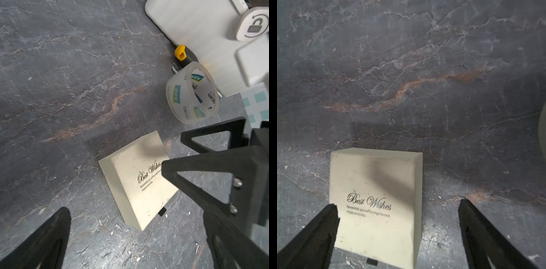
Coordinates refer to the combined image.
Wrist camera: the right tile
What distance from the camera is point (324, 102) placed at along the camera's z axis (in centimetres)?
17.3

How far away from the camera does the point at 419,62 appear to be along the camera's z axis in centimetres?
14.8

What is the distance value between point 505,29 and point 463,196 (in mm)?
137

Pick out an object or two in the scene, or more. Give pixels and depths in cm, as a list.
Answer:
- beige drawer-style jewelry box (374, 197): 12.1 cm

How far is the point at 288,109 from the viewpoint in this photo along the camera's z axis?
18.6 centimetres

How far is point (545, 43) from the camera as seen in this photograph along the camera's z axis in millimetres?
127

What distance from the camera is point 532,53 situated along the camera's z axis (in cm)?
12.9

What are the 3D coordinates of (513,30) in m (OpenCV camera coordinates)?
(0.083, -0.080, 0.132)

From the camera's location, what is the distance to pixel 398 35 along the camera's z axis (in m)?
0.152

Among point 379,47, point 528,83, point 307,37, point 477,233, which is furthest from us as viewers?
point 307,37

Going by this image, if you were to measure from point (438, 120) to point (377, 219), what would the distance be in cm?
9.6

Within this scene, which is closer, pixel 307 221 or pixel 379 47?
pixel 379 47

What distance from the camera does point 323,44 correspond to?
17.3 cm

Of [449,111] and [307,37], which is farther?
[307,37]

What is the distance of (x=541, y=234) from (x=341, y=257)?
7.65 inches

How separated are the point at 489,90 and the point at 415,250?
0.445 feet

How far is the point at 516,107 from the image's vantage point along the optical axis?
5.20 inches

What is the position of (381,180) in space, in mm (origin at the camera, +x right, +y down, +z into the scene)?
(-25, 34, 120)
